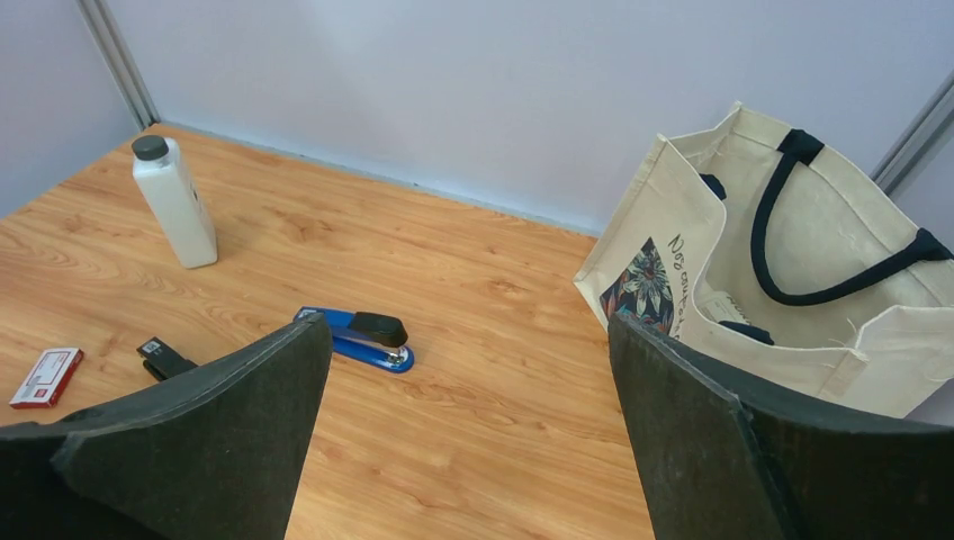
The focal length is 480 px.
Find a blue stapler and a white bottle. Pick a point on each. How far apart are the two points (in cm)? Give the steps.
Blue stapler: at (359, 326), depth: about 54.8 cm
White bottle: at (160, 173), depth: about 55.8 cm
Offset in the image plane: about 29.4 cm
Depth offset = 55.8 - 54.8 = 1.0 cm
Straight-line distance = sqrt(offset in the image plane^2 + depth offset^2) = sqrt(29.4^2 + 1.0^2) = 29.4 cm
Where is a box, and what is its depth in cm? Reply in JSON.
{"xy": [41, 388], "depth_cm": 52.2}
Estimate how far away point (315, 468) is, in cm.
49.3
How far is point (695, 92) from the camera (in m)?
0.594
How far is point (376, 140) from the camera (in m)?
0.806
